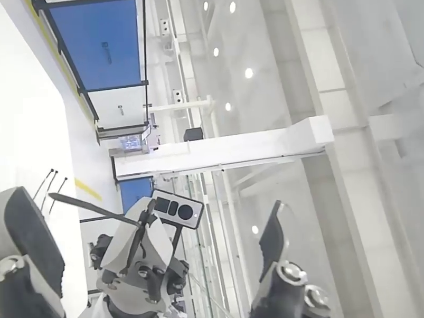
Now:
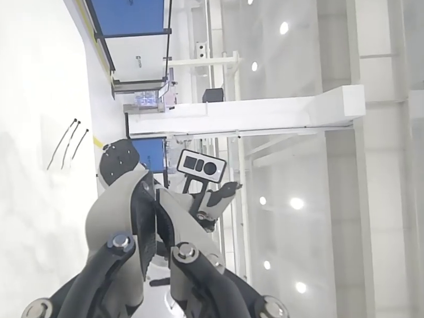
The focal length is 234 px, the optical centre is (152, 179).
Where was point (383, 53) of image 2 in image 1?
[338, 87]
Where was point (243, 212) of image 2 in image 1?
[237, 243]
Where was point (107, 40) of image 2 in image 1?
[90, 93]
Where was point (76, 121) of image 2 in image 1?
[54, 171]
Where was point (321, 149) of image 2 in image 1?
[301, 175]
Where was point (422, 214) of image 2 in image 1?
[409, 230]
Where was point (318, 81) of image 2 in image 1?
[287, 114]
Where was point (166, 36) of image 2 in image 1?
[144, 86]
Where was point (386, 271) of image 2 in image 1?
[390, 294]
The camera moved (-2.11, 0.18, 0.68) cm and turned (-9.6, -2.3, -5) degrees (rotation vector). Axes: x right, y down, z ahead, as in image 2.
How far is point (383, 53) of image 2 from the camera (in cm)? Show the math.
Same point in image 1: (338, 87)
Lens distortion: small
Without the rotation = (338, 87) rotated by (9.6, 2.3, 5) degrees = (380, 53)
Disparity in x = 380 - 383 = -3 px, too small to triangulate
Estimated depth ≈ 291.3 cm
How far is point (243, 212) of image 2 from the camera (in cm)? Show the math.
Same point in image 1: (237, 243)
Lens distortion: small
Without the rotation = (237, 243) rotated by (9.6, 2.3, 5) degrees = (241, 210)
Disparity in x = 241 - 243 = -2 px, too small to triangulate
Estimated depth ≈ 477.8 cm
